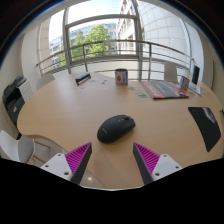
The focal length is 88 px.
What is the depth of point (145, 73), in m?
1.656
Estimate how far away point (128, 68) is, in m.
1.631
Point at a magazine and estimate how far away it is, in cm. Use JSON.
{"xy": [160, 89], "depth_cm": 40.7}
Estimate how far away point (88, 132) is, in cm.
24.5
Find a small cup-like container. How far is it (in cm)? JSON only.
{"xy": [121, 76], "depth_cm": 42.4}
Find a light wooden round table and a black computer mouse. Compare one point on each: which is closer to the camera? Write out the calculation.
Light wooden round table: pixel (70, 110), depth ≈ 33.1 cm
Black computer mouse: pixel (115, 127), depth ≈ 21.2 cm
Comparison: 21.2 < 33.1
Answer: black computer mouse
